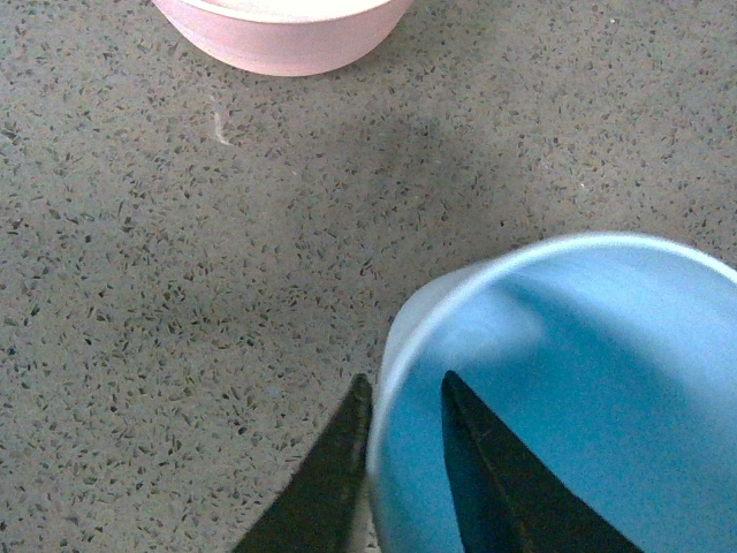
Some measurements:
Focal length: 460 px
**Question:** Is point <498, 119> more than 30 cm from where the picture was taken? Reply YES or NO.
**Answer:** NO.

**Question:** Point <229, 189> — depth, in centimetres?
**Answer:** Roughly 15.9 cm.

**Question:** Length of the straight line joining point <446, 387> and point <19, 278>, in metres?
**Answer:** 0.139 m or so.

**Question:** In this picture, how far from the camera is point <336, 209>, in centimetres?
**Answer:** 16.3 cm or so.

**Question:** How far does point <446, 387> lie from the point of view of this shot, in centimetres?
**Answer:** That's 9.3 cm.

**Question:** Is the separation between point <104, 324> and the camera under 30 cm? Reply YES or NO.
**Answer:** YES.

